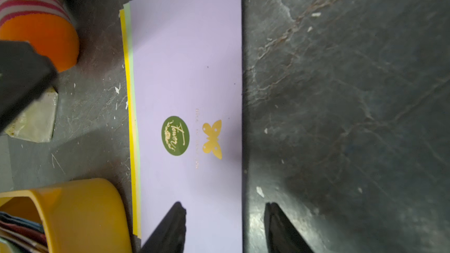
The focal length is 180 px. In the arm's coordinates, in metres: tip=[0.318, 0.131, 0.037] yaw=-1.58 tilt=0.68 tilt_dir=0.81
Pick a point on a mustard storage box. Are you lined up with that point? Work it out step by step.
Mustard storage box: at (77, 209)
Where the gripper would land if it went straight down: (250, 189)
Offset right in the picture ≈ -0.151 m
Offset up in the picture ≈ -0.035 m
Picture right, in the arm's axes = (cos(yaw), sin(yaw)) = (cos(-1.58), sin(-1.58)) = (-0.009, -1.000)
Picture up, in the arm's axes = (-sin(yaw), cos(yaw)) = (1.000, -0.009)
Move = offset right · picture right + offset up · picture up = -0.151 · (-0.009, -1.000) + (-0.035) · (1.000, -0.009) = (-0.034, 0.151) m
Goal = tip + move = (0.318, 0.131) + (-0.034, 0.151) = (0.284, 0.282) m
Distance to move = √((-0.034)² + 0.151²) = 0.155 m
Lined up (within 0.02 m)? 0.155 ≥ 0.02, so no
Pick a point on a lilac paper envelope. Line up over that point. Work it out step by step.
Lilac paper envelope: at (187, 17)
Where the gripper would land if it went straight down: (250, 189)
Offset right in the picture ≈ -0.053 m
Offset up in the picture ≈ 0.118 m
Picture right, in the arm's axes = (cos(yaw), sin(yaw)) = (cos(-1.58), sin(-1.58)) = (-0.009, -1.000)
Picture up, in the arm's axes = (-sin(yaw), cos(yaw)) = (1.000, -0.009)
Move = offset right · picture right + offset up · picture up = -0.053 · (-0.009, -1.000) + 0.118 · (1.000, -0.009) = (0.118, 0.052) m
Goal = tip + move = (0.318, 0.131) + (0.118, 0.052) = (0.436, 0.183) m
Distance to move = √(0.118² + 0.052²) = 0.129 m
Lined up to begin with (within 0.02 m)? 0.129 ≥ 0.02, so no
